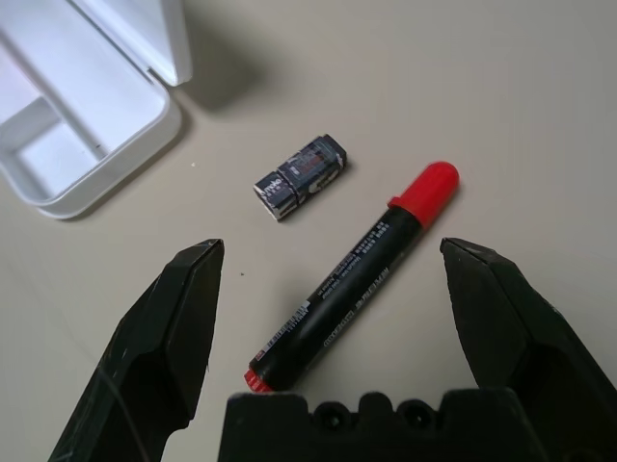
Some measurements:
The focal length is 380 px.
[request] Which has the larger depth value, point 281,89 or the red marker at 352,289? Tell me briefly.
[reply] For point 281,89 versus the red marker at 352,289, the deeper object is point 281,89.
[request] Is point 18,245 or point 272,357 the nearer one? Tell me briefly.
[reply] Comparing point 18,245 and point 272,357, the smaller distance from the camera belongs to point 272,357.
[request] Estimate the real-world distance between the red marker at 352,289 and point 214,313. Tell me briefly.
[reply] Point 214,313 lies at a distance from the red marker at 352,289 of about 60 mm.
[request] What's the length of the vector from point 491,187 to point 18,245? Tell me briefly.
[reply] distance from point 491,187 to point 18,245 is roughly 225 mm
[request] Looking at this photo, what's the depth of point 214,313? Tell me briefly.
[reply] Point 214,313 appears at a camera distance of 111 mm.
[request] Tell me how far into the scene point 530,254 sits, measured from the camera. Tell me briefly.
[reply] In this image, the depth of point 530,254 is roughly 155 mm.
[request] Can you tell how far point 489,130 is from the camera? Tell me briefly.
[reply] Looking through the camera, point 489,130 is about 177 mm away.
